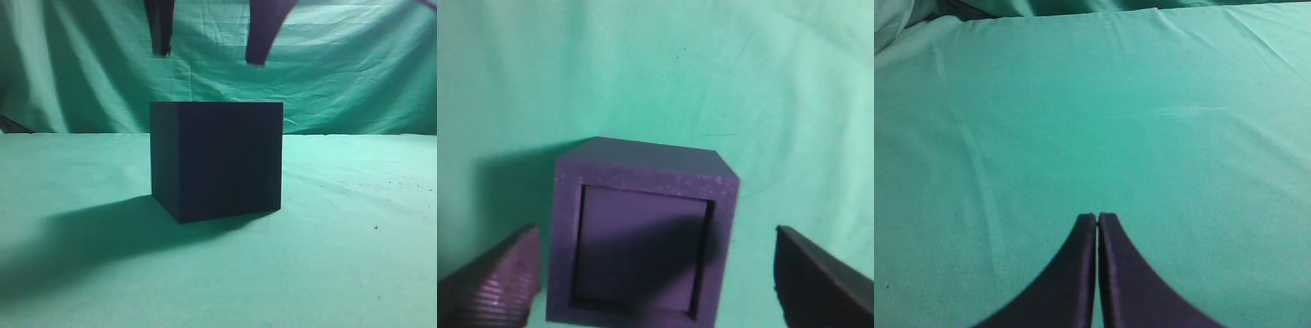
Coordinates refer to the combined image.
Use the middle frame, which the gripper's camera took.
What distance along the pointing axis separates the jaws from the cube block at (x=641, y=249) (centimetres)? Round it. 3 centimeters
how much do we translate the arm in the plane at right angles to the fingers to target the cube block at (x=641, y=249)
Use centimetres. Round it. 1 centimeter left, then 4 centimeters down
